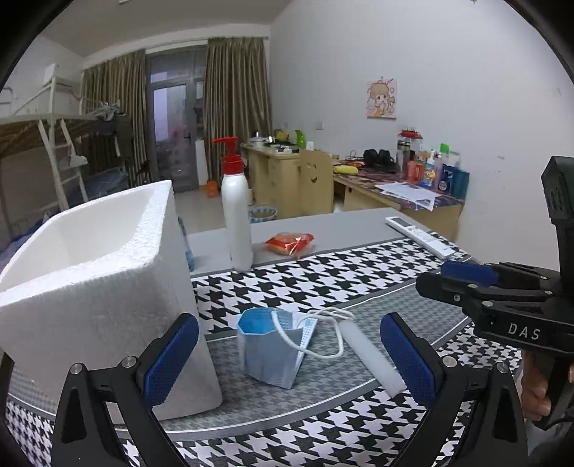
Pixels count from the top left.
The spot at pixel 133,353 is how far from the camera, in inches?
Approximately 3.4 inches.
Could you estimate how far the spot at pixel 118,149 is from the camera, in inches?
Approximately 86.6 inches.
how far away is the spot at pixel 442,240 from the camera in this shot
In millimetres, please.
Approximately 441 millimetres.
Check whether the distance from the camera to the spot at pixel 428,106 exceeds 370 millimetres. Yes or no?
Yes.
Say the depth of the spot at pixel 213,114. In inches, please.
Approximately 114.0 inches.
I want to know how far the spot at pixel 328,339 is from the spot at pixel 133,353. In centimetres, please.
Approximately 19.7 centimetres.
